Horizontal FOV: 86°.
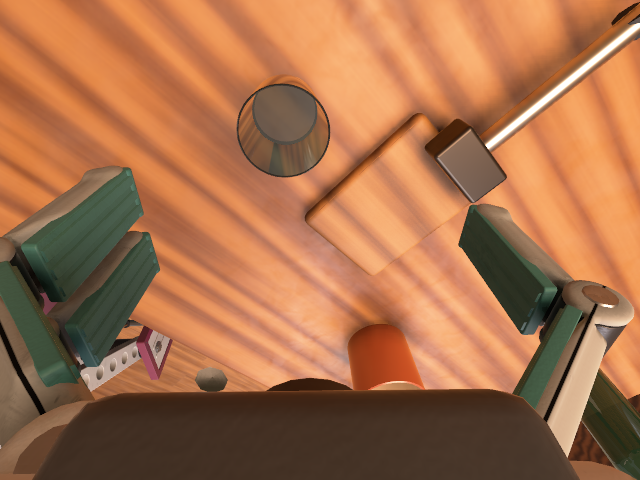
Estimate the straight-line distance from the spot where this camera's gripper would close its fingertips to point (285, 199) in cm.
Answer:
24.5

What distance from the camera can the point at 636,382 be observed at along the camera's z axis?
621 millimetres

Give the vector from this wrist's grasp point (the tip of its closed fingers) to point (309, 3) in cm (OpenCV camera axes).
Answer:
(-0.4, -18.4, 14.6)

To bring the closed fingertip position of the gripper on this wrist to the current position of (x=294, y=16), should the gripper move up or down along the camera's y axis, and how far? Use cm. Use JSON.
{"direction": "up", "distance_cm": 17.6}

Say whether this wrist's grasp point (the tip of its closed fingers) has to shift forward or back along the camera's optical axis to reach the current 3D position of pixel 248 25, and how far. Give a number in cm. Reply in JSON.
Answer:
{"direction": "forward", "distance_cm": 15.1}

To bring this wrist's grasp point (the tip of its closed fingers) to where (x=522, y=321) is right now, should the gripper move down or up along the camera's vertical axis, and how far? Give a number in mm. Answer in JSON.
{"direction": "down", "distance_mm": 30}

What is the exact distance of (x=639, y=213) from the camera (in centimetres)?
41.6

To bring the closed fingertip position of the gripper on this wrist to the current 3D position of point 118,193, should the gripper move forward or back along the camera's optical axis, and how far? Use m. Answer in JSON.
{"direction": "back", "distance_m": 0.023}

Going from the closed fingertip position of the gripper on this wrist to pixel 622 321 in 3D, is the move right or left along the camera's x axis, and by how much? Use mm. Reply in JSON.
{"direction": "right", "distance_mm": 76}

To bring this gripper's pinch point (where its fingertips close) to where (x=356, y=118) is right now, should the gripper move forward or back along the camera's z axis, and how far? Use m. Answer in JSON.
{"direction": "forward", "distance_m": 0.198}

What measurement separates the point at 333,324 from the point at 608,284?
0.39 m

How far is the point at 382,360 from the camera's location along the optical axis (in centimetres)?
43.3

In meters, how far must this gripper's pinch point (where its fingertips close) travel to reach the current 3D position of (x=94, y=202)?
0.07

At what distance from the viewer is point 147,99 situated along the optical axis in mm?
308

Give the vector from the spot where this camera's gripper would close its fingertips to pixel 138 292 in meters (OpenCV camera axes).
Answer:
(-0.060, 0.025, -0.009)

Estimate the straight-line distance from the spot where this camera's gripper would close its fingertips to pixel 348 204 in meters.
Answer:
0.23

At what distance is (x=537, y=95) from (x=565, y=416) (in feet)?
1.02

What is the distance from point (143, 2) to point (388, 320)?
1.435 ft

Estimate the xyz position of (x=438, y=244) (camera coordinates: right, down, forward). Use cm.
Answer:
(14.4, 0.5, 42.0)

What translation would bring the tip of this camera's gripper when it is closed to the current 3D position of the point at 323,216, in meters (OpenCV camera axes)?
(0.008, -0.018, 0.234)
